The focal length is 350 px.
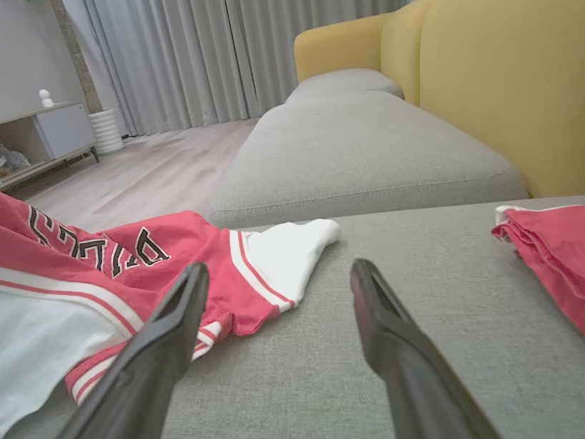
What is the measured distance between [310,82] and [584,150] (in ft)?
6.33

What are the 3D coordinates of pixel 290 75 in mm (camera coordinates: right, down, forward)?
(-21, -1367, 3468)

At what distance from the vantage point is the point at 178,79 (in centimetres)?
356.9

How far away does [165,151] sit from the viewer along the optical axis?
283.0cm

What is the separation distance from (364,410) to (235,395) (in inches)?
2.88

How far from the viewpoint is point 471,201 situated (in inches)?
22.68

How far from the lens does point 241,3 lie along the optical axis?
10.680 feet

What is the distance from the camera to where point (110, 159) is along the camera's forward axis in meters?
2.93

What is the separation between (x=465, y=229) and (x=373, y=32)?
2498 millimetres

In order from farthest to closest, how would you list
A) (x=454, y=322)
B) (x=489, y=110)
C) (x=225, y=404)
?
(x=489, y=110), (x=454, y=322), (x=225, y=404)

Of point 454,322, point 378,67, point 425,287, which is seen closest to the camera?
point 454,322

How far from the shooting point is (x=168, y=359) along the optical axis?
71 mm

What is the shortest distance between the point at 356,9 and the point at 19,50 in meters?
2.74

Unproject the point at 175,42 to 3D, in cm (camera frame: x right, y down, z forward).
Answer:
(-112.6, -169.3, 343.5)

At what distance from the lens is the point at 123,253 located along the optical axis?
12.62 inches

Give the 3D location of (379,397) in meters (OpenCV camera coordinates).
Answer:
(0.047, 0.096, 0.187)

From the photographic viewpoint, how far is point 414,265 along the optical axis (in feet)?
0.96

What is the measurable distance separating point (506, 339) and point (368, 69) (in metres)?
2.41

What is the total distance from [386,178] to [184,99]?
349.0cm

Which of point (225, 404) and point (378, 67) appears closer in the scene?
point (225, 404)

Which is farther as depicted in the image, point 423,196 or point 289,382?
point 423,196

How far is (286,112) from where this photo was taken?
1.26 metres

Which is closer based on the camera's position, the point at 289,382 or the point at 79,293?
the point at 289,382
